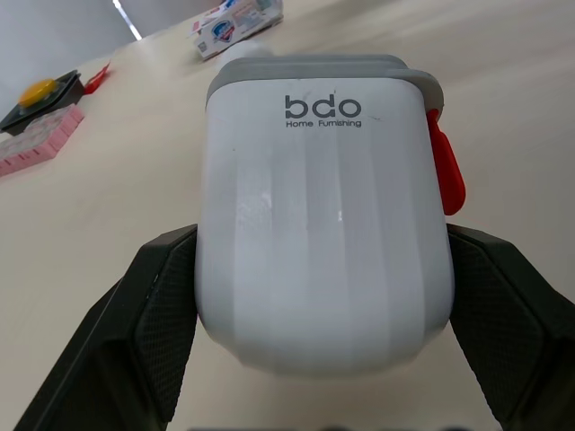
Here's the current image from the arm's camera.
Tell which is farther away: the surface at (423, 302) or the surface at (286, 13).
Answer:
The surface at (286, 13) sits farther back.
Tell which is farther away: the surface at (255, 241) or the surface at (382, 25).
Answer:
The surface at (382, 25) sits farther back.
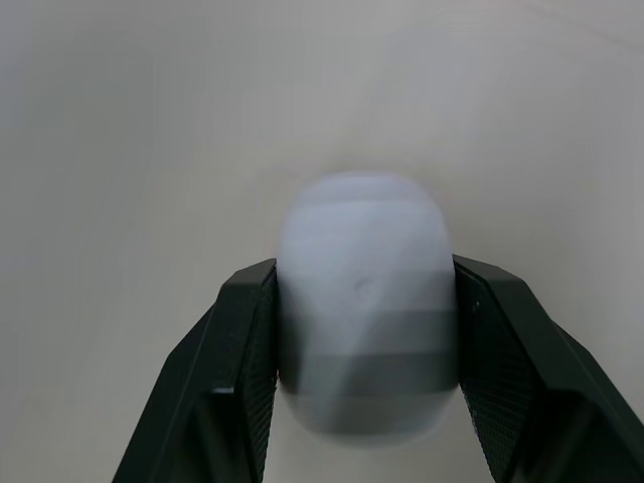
Tell which is farther away: the surface at (246, 437) or the surface at (342, 178).
Answer:
The surface at (342, 178) sits farther back.
